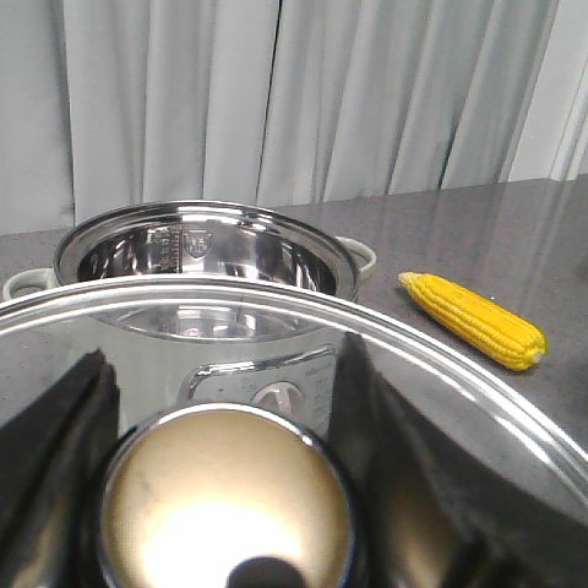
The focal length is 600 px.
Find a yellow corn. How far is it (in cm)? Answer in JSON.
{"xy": [494, 330], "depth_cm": 59.4}
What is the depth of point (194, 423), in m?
0.103
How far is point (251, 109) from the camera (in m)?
0.862
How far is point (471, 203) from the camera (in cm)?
105.0
